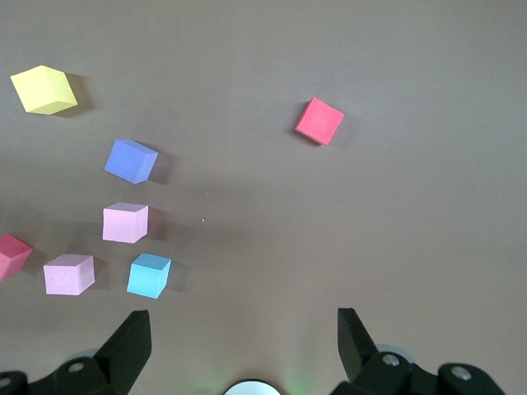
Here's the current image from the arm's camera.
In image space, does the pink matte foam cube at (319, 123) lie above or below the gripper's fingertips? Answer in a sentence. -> The pink matte foam cube at (319, 123) appears above the gripper's fingertips in the photo.
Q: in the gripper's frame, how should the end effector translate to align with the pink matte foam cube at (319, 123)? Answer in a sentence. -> Jog 106 millimetres right and 144 millimetres up.
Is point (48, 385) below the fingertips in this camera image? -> Yes.
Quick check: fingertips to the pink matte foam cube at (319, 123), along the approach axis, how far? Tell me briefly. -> 397 millimetres or so.
